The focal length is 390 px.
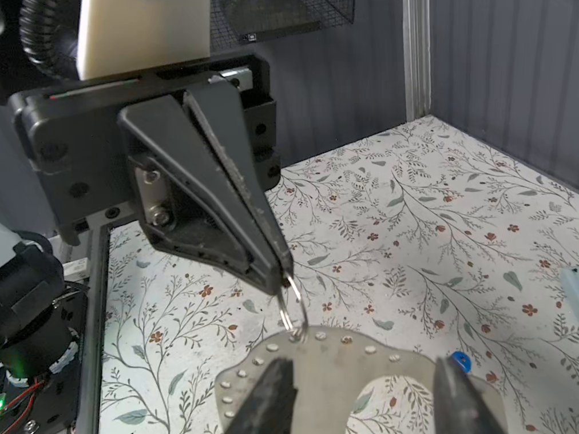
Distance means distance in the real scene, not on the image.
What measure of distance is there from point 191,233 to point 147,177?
2.9 cm

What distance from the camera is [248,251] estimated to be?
14.1cm

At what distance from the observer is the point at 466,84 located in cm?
76.7

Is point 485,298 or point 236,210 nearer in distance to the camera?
point 236,210

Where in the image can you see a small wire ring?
[296, 307]

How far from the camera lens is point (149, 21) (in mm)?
152

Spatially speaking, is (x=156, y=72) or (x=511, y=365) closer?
(x=156, y=72)

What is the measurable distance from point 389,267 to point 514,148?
15.69 inches

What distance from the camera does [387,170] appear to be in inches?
28.55

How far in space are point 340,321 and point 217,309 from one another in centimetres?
16.8

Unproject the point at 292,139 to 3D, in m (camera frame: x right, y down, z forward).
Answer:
(0.010, -0.166, 0.871)

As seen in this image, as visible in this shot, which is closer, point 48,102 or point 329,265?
point 48,102

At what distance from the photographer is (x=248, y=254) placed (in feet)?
0.464

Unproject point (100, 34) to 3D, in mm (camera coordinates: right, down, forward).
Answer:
(-67, -63, 149)

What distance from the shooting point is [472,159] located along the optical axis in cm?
69.5

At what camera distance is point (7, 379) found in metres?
0.542

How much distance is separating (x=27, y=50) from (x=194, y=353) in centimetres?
39.3

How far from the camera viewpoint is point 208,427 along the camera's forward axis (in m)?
0.441
